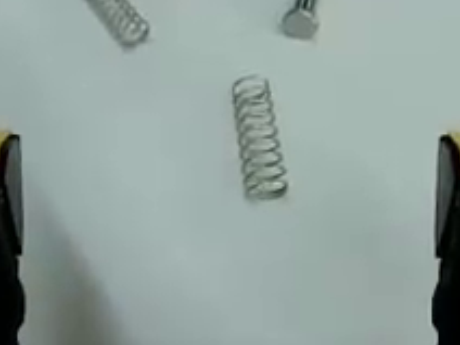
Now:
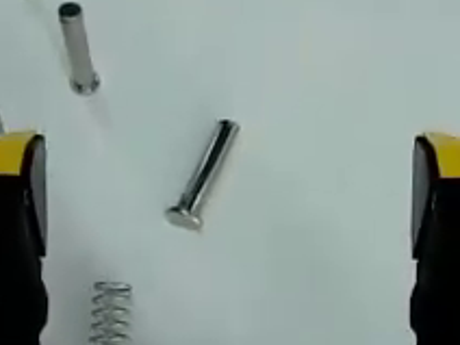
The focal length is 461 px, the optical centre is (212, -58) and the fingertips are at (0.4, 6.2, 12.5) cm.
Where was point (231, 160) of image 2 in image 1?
out of view
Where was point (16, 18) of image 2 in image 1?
out of view
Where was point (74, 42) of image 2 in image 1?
out of view
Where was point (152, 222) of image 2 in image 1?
[270, 33]
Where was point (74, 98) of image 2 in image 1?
out of view
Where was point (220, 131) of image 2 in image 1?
out of view
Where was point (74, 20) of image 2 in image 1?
out of view
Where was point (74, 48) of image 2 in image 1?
out of view
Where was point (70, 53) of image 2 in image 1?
out of view
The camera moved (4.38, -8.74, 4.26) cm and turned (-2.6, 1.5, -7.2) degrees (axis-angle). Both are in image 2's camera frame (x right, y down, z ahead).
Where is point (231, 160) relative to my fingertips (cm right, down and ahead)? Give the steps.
Match in image 1: out of view, so can't triangulate
Estimated depth ≈ 21.0 cm
Right of the camera ≈ 1.0 cm
Down from the camera ≈ 10.8 cm
From the fingertips = (right, down, depth) − fingertips = (1.0, 10.8, 21.0) − (0.4, 6.2, 12.5) = (0.6, 4.6, 8.5) cm
If I closed now, would that point be between the fingertips? no
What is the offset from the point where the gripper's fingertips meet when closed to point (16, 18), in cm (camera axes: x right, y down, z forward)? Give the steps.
Match in image 1: out of view, so can't triangulate
Estimated depth ≈ 27.3 cm
Right of the camera ≈ -12.6 cm
Down from the camera ≈ 4.9 cm
From the fingertips = (right, down, depth) − fingertips = (-12.6, 4.9, 27.3) − (0.4, 6.2, 12.5) = (-13.0, -1.3, 14.8) cm
If I closed now, would that point be between the fingertips? no
